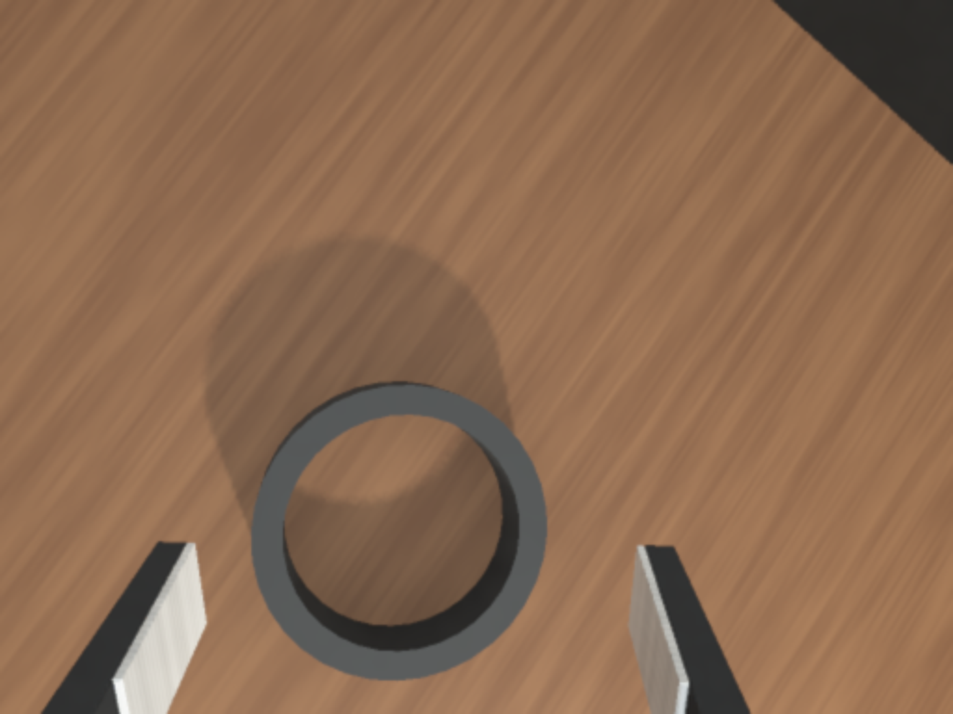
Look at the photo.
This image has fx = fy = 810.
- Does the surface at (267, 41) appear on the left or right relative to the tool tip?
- Left, that's it.
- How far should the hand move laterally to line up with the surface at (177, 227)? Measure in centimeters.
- My estimate is 8.5 centimeters left.
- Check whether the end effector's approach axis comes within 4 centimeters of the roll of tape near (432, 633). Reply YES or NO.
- NO
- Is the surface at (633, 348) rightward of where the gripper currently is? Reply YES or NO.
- YES
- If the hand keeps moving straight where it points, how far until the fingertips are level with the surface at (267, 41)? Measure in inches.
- Roughly 6.1 inches ahead of the tips.
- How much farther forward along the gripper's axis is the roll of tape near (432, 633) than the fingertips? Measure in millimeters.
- Roughly 81 millimeters ahead of the tips.
